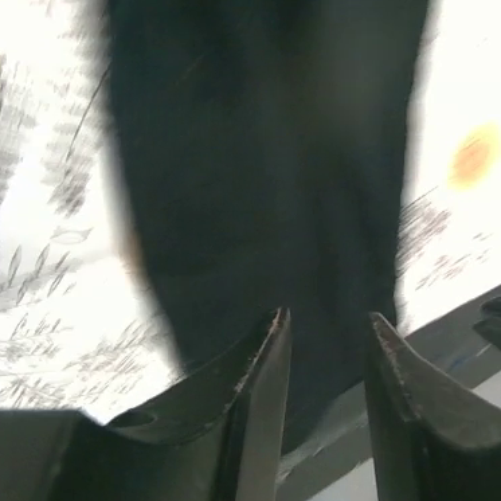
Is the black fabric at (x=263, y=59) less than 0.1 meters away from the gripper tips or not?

Yes.

